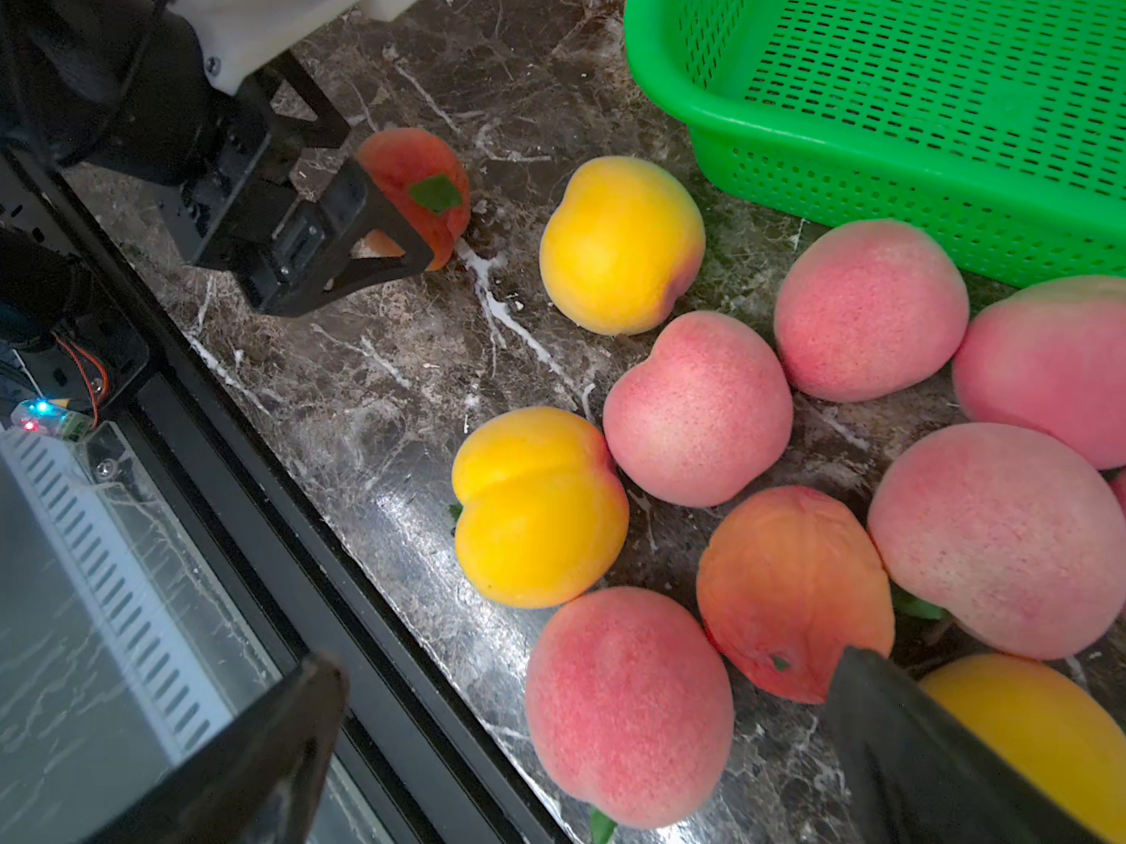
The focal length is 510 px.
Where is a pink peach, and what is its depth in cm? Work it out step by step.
Pixel: (626, 712)
Edge pixels: (531, 735), (729, 683)
Apparent span = sqrt((729 - 531)^2 + (735 - 683)^2) = 205 px
Physical span: about 7.7 cm
Depth = focal length * physical span / apparent span = 510 * 7.7 / 205 = 19.2 cm
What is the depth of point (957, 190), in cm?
18.5
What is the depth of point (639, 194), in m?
0.233
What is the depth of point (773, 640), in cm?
18.5
